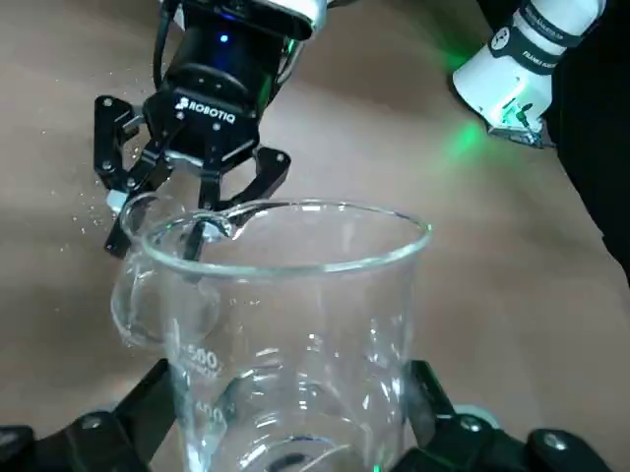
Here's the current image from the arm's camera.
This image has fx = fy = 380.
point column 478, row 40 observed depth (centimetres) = 95
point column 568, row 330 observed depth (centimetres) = 54
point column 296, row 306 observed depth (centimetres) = 16
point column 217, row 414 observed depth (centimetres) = 14
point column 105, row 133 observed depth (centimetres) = 24
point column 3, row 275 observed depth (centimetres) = 31
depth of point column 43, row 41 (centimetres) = 43
